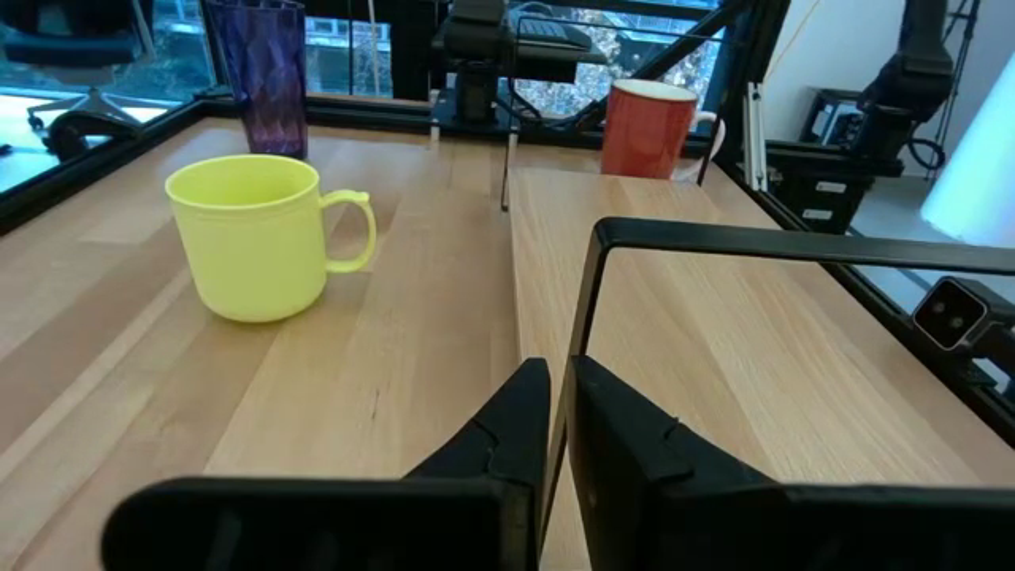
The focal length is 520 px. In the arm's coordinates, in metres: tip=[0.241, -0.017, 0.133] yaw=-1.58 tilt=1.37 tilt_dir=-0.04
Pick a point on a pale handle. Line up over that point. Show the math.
Pale handle: pixel (340, 267)
Where the gripper would land: below the picture
Error right in the picture ≈ -0.127 m
Error up in the picture ≈ 0.261 m
Picture right, in the arm's axes = (cos(yaw), sin(yaw)) = (cos(-1.58), sin(-1.58)) = (-0.009, -1.000)
Picture up, in the arm's axes = (-sin(yaw), cos(yaw)) = (1.000, -0.009)
Move = error right * picture right + error up * picture up = -0.127 * (-0.009, -1.000) + 0.261 * (1.000, -0.009) = (0.262, 0.125) m
Target = tip + move = (0.241, -0.017) + (0.262, 0.125) = (0.503, 0.108) m
Distance to move = sqrt(0.262^2 + 0.125^2) = 0.290 m
Lined up before the move (within 0.02 m)? 0.290 >= 0.02, so no
